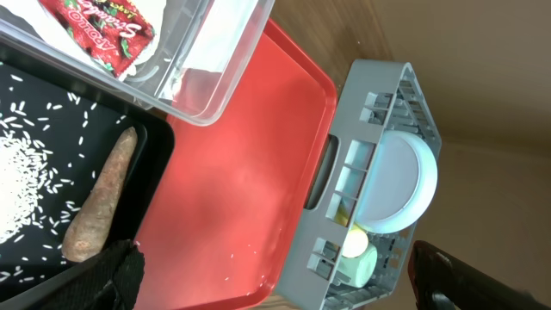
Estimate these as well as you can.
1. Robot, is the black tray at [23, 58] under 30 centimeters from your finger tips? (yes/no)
yes
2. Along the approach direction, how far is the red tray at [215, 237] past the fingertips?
22.4 centimeters
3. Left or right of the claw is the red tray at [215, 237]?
left
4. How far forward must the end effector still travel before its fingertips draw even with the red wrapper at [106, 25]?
16.6 centimeters
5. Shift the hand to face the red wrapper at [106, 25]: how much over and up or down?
left by 13.2 centimeters and up by 6.9 centimeters
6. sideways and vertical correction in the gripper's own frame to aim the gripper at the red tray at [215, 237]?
left by 8.3 centimeters and down by 19.7 centimeters
